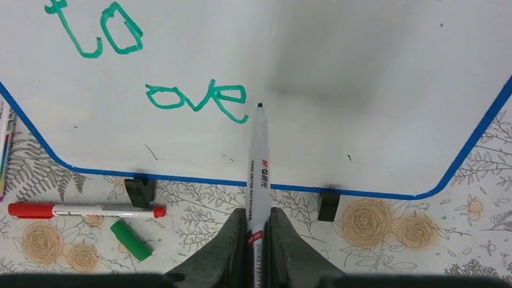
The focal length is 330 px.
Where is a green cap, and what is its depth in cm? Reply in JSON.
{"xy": [138, 247], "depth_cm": 28.6}
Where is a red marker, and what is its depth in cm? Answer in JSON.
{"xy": [28, 211], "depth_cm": 29.0}
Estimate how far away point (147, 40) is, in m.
0.174
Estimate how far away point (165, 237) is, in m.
0.291
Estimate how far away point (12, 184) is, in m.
0.300
